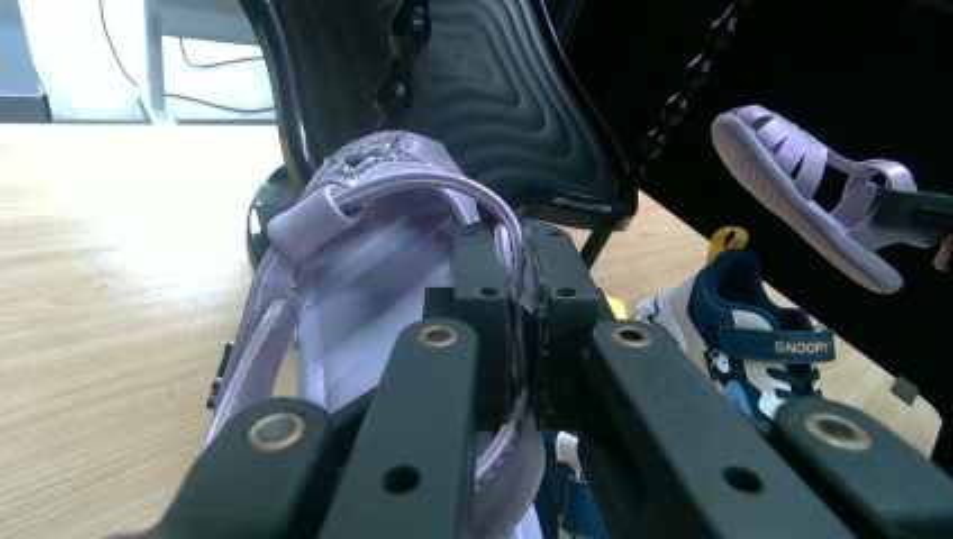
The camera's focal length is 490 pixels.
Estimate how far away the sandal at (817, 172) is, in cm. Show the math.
Real size ≈ 14.0 cm
Opposite edges: (740, 108), (900, 241)
Size in pixels = √((900 - 740)² + (241 - 108)²) = 208 px
Depth = focal length × real size / size in pixels = 490 × 14.0 / 208 = 33.0 cm
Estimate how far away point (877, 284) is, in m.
0.336
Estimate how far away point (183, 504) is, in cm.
4.9
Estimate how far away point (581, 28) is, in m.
1.576
